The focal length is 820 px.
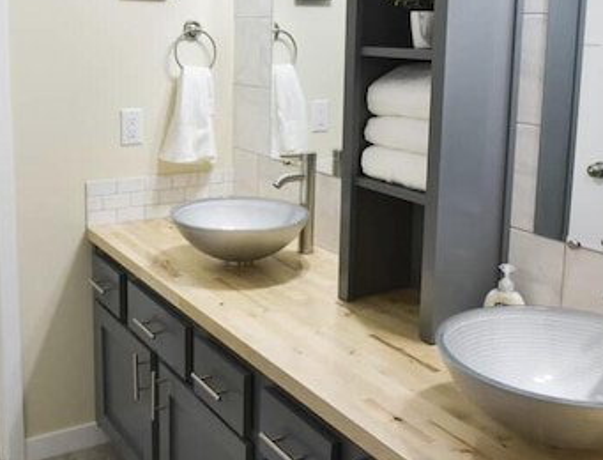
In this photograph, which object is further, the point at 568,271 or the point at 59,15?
the point at 59,15

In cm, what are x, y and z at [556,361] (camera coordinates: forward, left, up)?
(153, -46, -24)

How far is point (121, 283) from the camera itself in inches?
97.7

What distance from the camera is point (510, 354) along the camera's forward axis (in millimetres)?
1537

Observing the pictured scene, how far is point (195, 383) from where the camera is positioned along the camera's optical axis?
2.02m

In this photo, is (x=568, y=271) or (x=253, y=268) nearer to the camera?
(x=568, y=271)

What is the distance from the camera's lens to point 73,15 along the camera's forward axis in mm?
2540

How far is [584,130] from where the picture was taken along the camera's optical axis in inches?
64.1

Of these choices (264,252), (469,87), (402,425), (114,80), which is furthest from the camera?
(114,80)

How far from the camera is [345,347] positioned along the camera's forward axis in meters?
1.73

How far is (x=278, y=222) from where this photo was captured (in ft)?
8.26

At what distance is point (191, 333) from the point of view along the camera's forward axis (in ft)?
6.65

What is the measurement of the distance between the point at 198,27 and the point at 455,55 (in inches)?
52.1

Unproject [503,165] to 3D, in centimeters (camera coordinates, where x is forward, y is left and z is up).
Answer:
(179, -43, 14)

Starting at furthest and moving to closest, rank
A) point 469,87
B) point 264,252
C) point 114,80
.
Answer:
1. point 114,80
2. point 264,252
3. point 469,87

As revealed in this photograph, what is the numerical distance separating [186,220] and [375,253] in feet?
2.09

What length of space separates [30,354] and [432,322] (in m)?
1.55

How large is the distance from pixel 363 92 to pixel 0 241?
1.32 m

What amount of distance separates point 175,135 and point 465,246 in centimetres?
127

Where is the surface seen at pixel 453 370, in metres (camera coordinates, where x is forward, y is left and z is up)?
(1.34, -0.24, -0.22)

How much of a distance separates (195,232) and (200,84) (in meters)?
0.76

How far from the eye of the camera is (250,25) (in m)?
2.72

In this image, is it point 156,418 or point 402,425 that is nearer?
point 402,425
